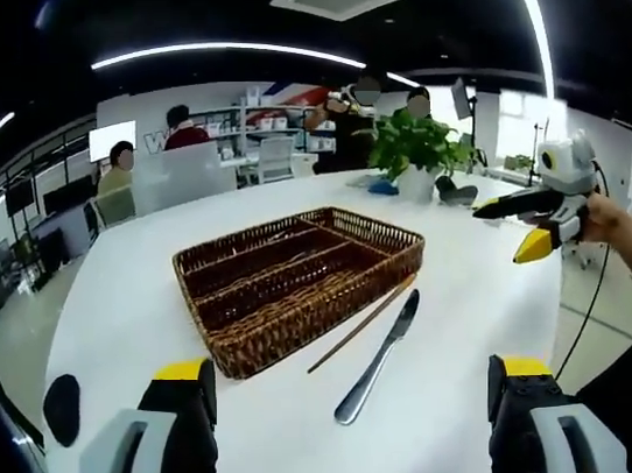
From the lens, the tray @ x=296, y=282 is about 330 mm away.
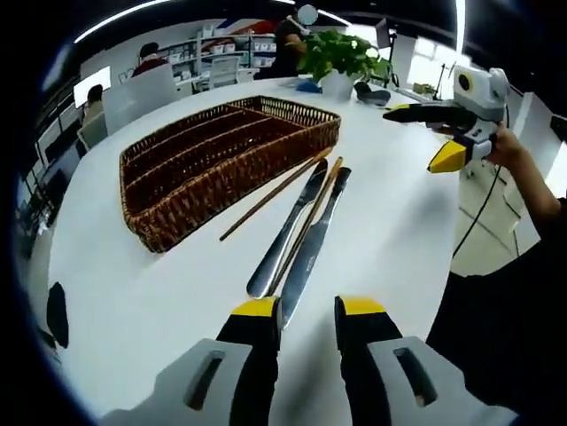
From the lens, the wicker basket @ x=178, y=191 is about 139 mm away.
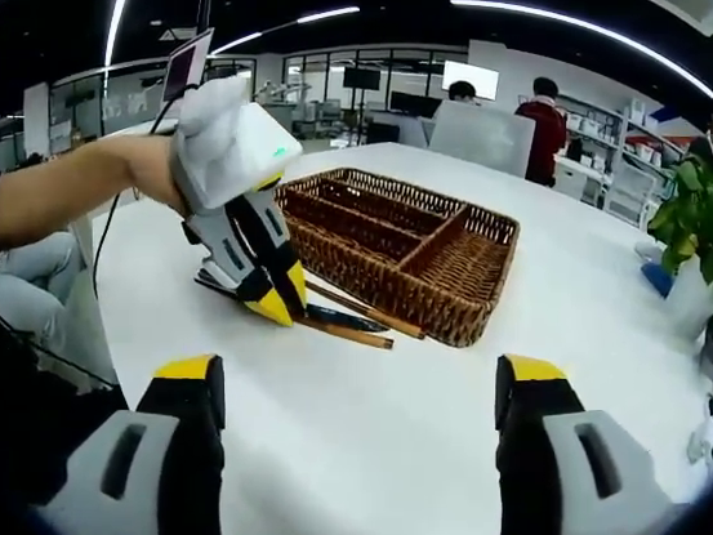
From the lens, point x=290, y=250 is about 238 mm away.
